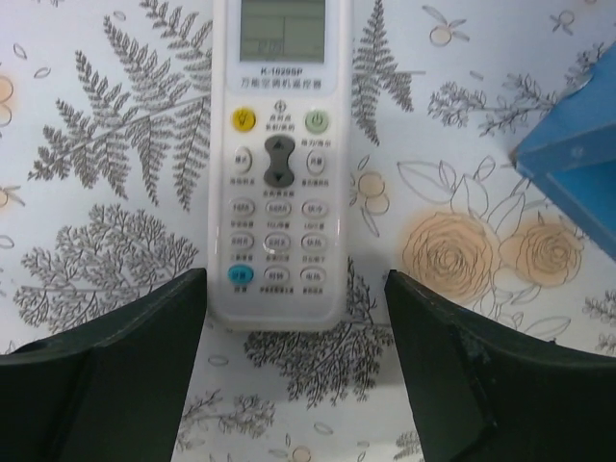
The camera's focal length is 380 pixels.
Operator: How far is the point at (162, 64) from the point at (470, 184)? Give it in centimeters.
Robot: 13.3 cm
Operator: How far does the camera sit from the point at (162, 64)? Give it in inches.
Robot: 5.9 in
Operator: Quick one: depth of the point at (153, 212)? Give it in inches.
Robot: 6.0 in
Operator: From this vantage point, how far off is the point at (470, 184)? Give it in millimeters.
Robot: 152 mm
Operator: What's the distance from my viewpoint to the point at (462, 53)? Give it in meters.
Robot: 0.151 m
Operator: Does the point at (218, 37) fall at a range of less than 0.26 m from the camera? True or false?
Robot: True
